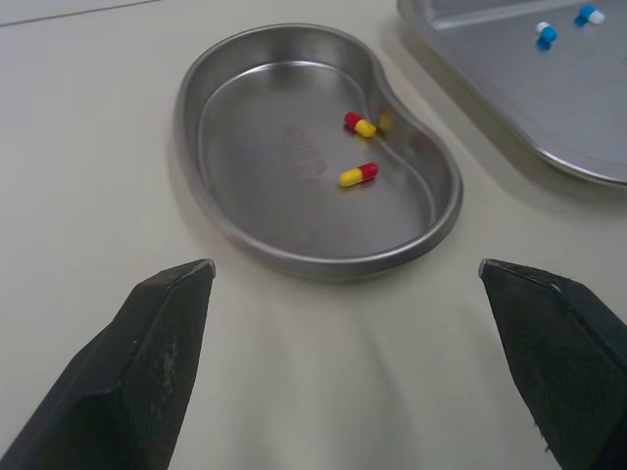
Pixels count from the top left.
Operator: How much distance separates the camera from point x=548, y=227, in cm? Format: JSON
Robot: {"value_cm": 17.8}
Operator: For this image, determine the depth of point x=424, y=347. Use cm. Format: JSON
Robot: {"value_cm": 14.8}
Operator: Between point x=317, y=181 and point x=495, y=275, what's closest to the camera? Format: JSON
Robot: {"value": "point x=495, y=275"}
Operator: Point x=414, y=337 farther than point x=577, y=404 by, in cm? Format: JSON
Robot: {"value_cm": 8.4}
Operator: what is distance between point x=132, y=338 and point x=495, y=275
Use cm. Format: JSON
Robot: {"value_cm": 8.3}
Operator: what is distance of point x=132, y=338 to the camera
Use cm. Format: JSON
Robot: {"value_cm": 6.2}
